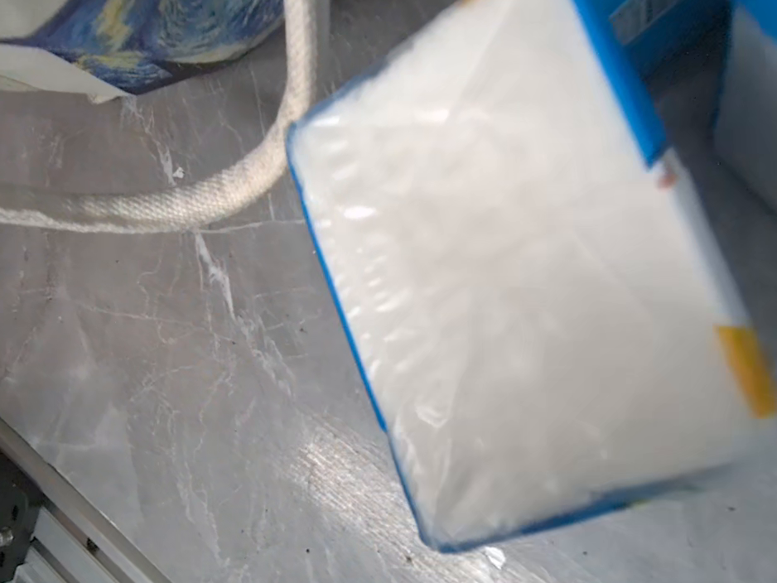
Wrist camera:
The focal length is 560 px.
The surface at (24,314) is 0.000 metres above the work surface.
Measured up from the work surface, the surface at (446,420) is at 0.131 metres.
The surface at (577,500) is 0.131 metres above the work surface.
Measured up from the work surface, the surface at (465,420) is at 0.131 metres.
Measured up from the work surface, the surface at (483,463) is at 0.131 metres.
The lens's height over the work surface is 0.234 metres.
